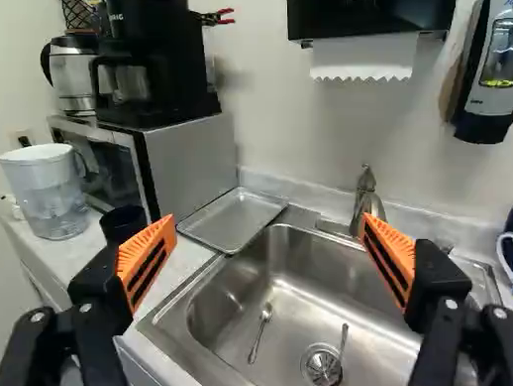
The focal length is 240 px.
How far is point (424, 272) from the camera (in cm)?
11.4
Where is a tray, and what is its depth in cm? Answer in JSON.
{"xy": [232, 220], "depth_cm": 76.8}
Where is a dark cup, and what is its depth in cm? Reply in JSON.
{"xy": [111, 223], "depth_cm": 51.7}
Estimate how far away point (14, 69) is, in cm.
76.2
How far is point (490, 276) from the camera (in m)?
0.551
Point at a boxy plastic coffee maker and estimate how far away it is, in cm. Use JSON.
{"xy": [509, 18], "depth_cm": 40.3}
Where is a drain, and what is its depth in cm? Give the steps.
Location: (320, 365)
Edges: (300, 368), (341, 368)
Span in the image = 341 − 300 = 41 px
Physical span ≈ 9.9 cm
Depth = focal length × physical span / span in the image = 240 × 9.9 / 41 = 58.0 cm
